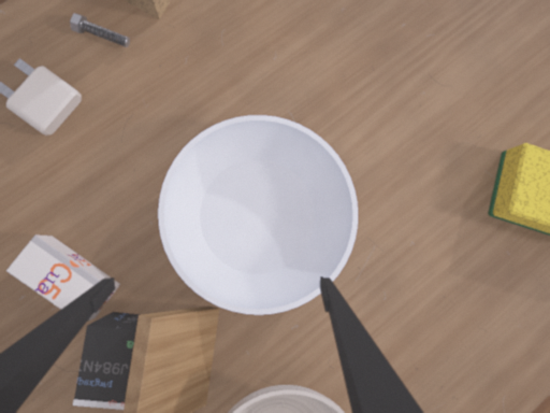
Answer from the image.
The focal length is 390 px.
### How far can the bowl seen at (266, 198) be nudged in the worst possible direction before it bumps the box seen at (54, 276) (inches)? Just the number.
1.8

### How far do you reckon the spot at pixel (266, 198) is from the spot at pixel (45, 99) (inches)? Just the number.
6.9

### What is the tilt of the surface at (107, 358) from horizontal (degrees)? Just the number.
0

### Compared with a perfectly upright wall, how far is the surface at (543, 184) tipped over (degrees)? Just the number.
90

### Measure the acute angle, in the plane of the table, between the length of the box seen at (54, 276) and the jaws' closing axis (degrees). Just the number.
35

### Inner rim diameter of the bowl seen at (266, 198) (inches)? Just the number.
5.2

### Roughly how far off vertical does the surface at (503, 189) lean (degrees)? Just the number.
1

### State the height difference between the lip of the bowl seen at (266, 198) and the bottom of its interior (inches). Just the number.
1.2

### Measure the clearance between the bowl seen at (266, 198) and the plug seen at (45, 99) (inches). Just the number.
3.7

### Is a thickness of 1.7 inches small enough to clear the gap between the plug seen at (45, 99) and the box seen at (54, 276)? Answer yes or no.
yes

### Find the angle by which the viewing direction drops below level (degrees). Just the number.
81

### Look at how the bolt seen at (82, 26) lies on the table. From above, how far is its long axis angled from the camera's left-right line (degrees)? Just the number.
20

